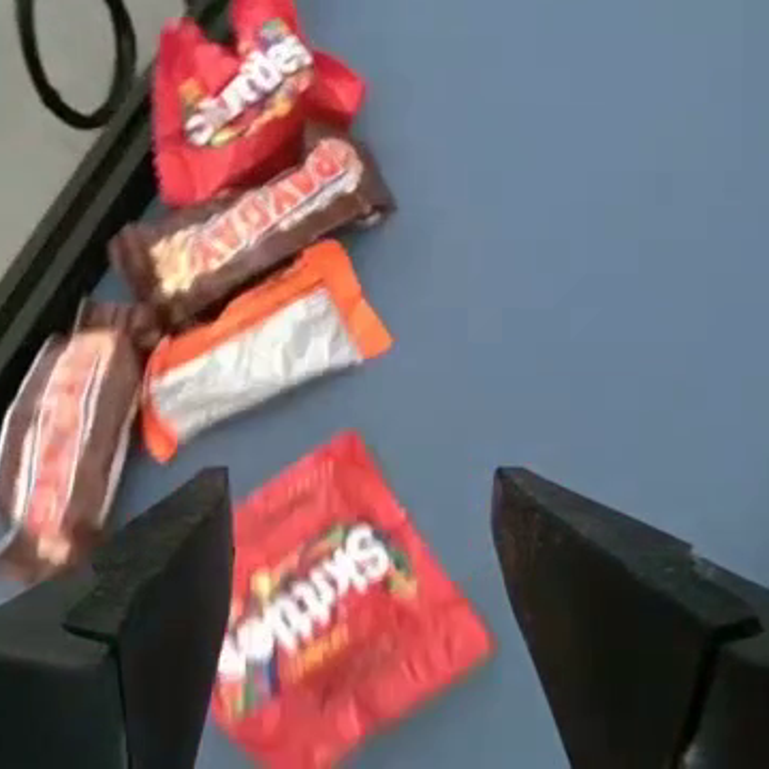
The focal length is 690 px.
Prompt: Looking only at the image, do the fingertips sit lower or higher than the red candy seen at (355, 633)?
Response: In the image, the fingertips appear higher than the red candy seen at (355, 633).

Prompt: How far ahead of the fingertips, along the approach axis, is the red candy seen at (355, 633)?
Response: About 2.2 in, forward only.

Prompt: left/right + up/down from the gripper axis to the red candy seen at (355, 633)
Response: Go 0.2 in to the right and 2.7 in down.

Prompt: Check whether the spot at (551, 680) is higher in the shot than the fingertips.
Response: No.

